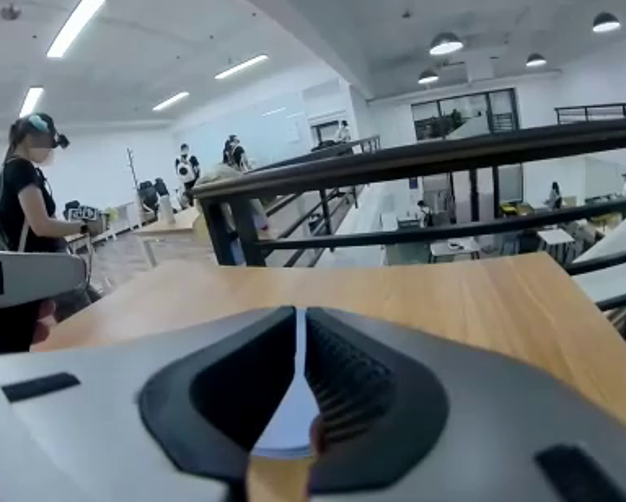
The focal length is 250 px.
Question: If you measured straight from the surface at 484,59 to the surface at 476,251 with a ruler, what would you get? (Unit: metres) Round it.
Answer: 4.3 meters

Question: Distance of the surface at 483,61 from the lens? (Unit: metres) Round it.
Answer: 3.8 meters

Question: The surface at 338,228 or the surface at 93,119: which one is nearer the camera?
Answer: the surface at 338,228

Question: In the actual world, the surface at 338,228 is how far from the surface at 483,61? (Unit: metres) Round it.
Answer: 5.4 meters

